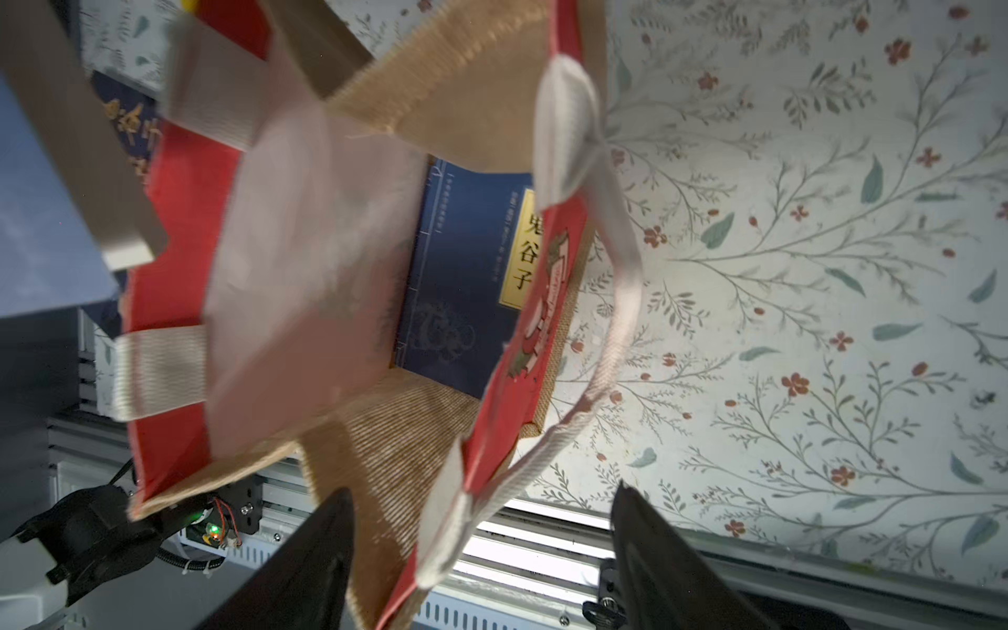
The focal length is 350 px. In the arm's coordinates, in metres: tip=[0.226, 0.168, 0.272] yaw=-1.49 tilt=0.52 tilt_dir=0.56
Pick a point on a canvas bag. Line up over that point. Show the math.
Canvas bag: at (379, 436)
Spot straight below the gripper: (559, 363)
Gap right in the picture ≈ -0.089 m
Gap up in the picture ≈ -0.018 m
Picture right, in the arm's axes = (cos(yaw), sin(yaw)) = (cos(-1.49), sin(-1.49)) = (0.081, -0.997)
Picture up, in the arm's axes = (-sin(yaw), cos(yaw)) = (0.997, 0.081)
Move = gap right · picture right + gap up · picture up = -0.089 · (0.081, -0.997) + (-0.018) · (0.997, 0.081) = (-0.025, 0.087) m
Target = tip + move = (0.226, 0.168) + (-0.025, 0.087) = (0.201, 0.255) m
Length of the move = √((-0.025)² + 0.087²) = 0.091 m
Lined up before moving (within 0.02 m)? 0.091 ≥ 0.02, so no
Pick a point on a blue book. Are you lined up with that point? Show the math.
Blue book: at (481, 226)
Spot straight below the gripper: (559, 363)
Gap right in the picture ≈ -0.058 m
Gap up in the picture ≈ 0.111 m
Picture right, in the arm's axes = (cos(yaw), sin(yaw)) = (cos(-1.49), sin(-1.49)) = (0.081, -0.997)
Picture up, in the arm's axes = (-sin(yaw), cos(yaw)) = (0.997, 0.081)
Move = gap right · picture right + gap up · picture up = -0.058 · (0.081, -0.997) + 0.111 · (0.997, 0.081) = (0.106, 0.067) m
Target = tip + move = (0.226, 0.168) + (0.106, 0.067) = (0.332, 0.235) m
Length of the move = √(0.106² + 0.067²) = 0.125 m
Lined up (within 0.02 m)? 0.125 ≥ 0.02, so no
